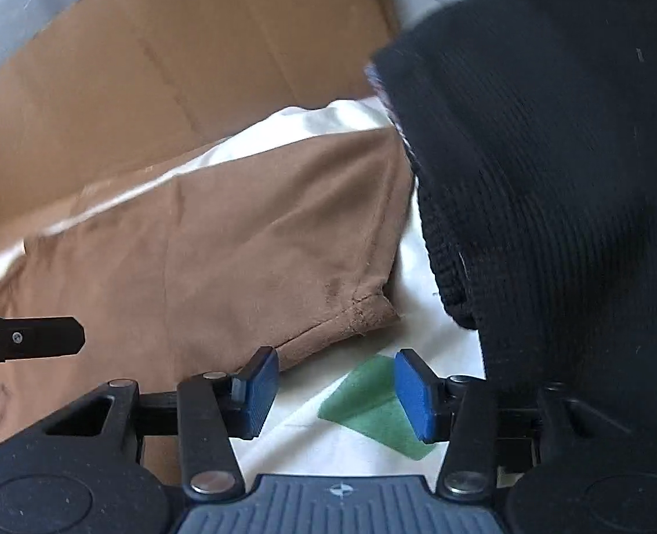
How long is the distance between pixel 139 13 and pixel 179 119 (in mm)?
111

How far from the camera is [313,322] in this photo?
0.212 metres

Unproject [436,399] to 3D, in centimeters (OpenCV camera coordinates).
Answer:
(2.4, 3.0, 9.1)

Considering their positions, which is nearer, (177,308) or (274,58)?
(177,308)

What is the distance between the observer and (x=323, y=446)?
0.568 feet

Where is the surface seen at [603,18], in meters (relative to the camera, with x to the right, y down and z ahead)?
(0.129, -0.117, 0.149)

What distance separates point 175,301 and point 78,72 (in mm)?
273

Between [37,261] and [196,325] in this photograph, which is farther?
[37,261]

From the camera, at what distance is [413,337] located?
0.637ft

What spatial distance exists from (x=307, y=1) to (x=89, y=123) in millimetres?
264

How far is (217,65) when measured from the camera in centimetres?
33.0

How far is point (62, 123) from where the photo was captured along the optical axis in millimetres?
393

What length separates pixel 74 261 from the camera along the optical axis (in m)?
0.337

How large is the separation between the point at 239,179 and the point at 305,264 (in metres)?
0.114

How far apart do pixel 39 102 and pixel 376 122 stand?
36.9 cm

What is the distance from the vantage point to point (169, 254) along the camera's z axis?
29.4 cm

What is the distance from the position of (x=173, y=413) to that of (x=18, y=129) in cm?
51.1

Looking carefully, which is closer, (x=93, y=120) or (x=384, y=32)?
(x=384, y=32)

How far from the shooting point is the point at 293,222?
0.871ft

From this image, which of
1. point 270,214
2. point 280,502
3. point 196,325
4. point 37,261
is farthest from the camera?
point 37,261

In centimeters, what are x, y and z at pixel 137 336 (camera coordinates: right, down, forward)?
(-12.0, 4.4, 25.2)

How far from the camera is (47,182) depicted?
462 mm

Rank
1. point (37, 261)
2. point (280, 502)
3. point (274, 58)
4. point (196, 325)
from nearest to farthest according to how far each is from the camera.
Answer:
point (280, 502)
point (196, 325)
point (274, 58)
point (37, 261)
